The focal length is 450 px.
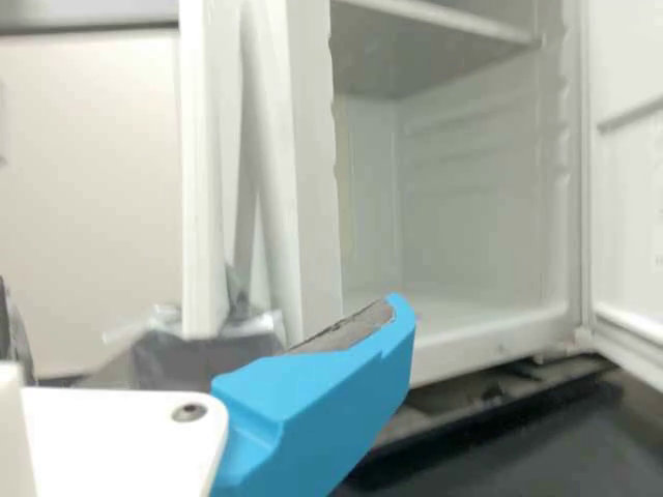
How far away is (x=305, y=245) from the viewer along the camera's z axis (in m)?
0.315

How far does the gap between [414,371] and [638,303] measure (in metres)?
0.220

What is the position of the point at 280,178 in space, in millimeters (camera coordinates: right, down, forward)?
(-40, -50, 321)

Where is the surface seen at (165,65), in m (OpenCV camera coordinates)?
(-0.406, -0.436, 1.087)

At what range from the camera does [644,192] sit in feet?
1.307

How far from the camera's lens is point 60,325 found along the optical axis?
43.99 inches

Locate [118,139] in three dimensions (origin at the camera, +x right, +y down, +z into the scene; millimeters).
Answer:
(-520, -262, 1093)

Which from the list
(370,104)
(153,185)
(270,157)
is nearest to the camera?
(270,157)

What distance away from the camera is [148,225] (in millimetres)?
1100

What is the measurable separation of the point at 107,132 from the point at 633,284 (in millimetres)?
1106

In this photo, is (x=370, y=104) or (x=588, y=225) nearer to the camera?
(x=588, y=225)

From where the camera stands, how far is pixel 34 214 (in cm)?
110.3

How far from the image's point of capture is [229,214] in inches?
13.96

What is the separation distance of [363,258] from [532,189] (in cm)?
25.6

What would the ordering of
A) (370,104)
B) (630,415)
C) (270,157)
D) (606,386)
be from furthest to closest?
1. (370,104)
2. (606,386)
3. (630,415)
4. (270,157)

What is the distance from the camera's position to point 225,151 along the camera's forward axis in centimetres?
35.1

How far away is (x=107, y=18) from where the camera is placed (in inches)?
41.94

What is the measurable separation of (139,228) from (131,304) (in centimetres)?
19.0

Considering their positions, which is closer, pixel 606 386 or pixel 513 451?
pixel 513 451

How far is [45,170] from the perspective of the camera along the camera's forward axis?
109.8 cm

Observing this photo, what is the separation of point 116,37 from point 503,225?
3.358ft

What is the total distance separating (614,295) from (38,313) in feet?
3.958
